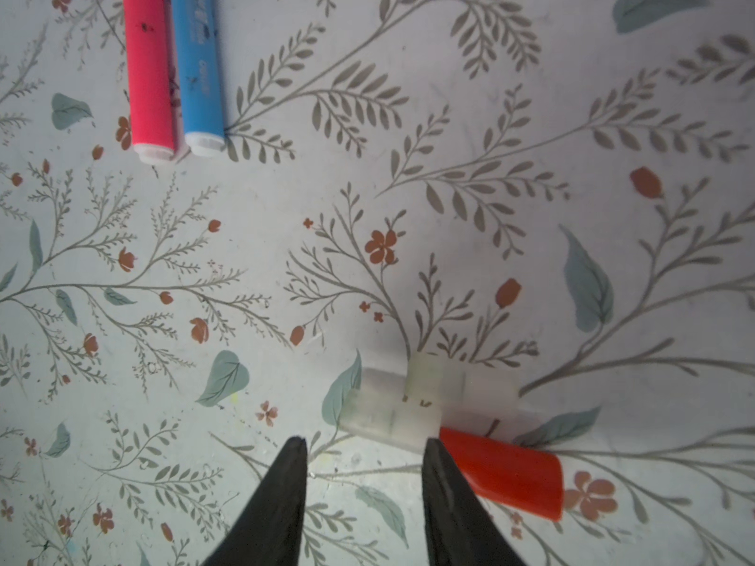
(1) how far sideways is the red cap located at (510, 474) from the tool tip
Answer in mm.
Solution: 47 millimeters right
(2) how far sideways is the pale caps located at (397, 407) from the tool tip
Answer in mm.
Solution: 14 millimeters right
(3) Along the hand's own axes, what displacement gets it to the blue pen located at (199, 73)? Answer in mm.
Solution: 66 millimeters left, 98 millimeters up, 90 millimeters forward
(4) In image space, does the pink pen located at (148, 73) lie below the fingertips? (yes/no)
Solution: No
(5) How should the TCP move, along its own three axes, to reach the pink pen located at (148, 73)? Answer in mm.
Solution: 93 millimeters left, 99 millimeters up, 101 millimeters forward
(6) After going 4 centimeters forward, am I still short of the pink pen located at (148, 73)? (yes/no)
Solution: Yes
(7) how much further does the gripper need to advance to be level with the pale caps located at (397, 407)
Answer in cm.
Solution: ~2.7 centimeters
